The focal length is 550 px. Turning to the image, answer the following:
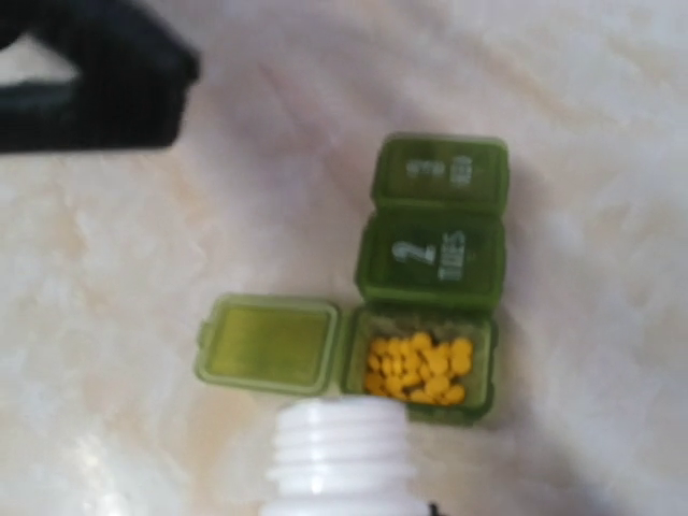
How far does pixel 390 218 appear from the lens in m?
0.160

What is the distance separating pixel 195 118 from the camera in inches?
9.31

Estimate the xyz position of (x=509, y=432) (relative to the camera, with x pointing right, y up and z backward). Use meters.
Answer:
(0.048, -0.049, -0.146)

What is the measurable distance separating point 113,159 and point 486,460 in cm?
19.5

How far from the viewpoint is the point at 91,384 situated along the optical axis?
177 mm

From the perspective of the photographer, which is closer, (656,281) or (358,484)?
(358,484)

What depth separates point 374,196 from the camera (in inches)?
6.54

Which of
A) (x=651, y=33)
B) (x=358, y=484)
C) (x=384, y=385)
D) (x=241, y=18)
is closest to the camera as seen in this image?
(x=358, y=484)

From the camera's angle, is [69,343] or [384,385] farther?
[69,343]

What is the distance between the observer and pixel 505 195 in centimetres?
15.8

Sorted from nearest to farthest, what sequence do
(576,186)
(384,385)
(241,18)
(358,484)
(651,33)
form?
1. (358,484)
2. (384,385)
3. (576,186)
4. (651,33)
5. (241,18)

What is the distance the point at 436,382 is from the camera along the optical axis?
14.8 centimetres

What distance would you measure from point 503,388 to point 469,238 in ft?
0.147

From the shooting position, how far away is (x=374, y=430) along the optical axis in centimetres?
8.3

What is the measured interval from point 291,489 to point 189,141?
179 millimetres

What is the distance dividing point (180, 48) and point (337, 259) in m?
0.122

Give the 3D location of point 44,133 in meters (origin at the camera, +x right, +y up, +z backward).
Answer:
(-0.044, 0.019, -0.076)

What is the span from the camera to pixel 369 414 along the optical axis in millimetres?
84

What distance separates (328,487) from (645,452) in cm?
10.5

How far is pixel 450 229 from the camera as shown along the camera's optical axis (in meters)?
0.154

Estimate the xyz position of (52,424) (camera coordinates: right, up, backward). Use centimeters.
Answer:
(-9.8, -5.7, -17.1)

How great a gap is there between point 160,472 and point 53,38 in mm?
134

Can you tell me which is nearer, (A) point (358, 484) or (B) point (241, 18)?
(A) point (358, 484)
